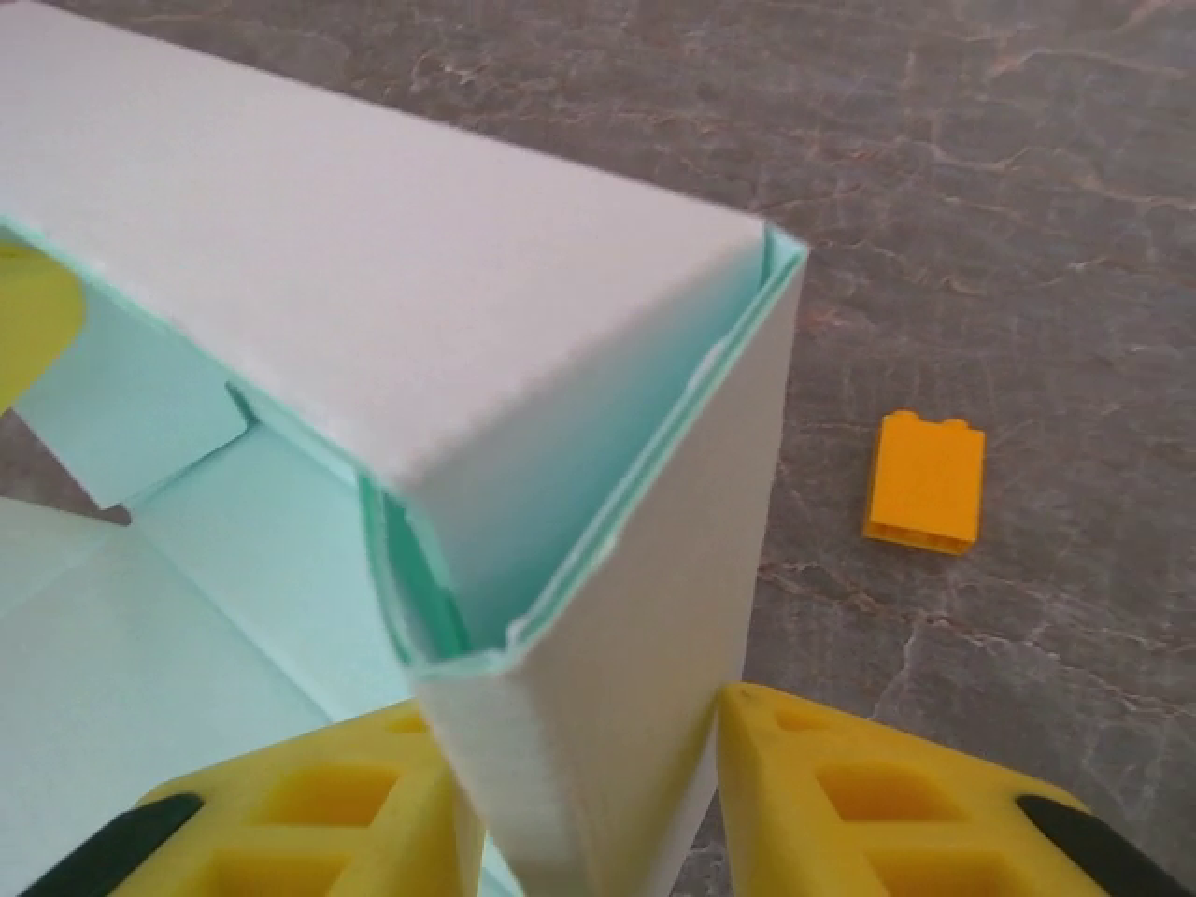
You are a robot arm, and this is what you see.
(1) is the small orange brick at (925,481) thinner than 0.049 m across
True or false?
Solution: True
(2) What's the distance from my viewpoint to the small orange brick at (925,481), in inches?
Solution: About 9.1 in.
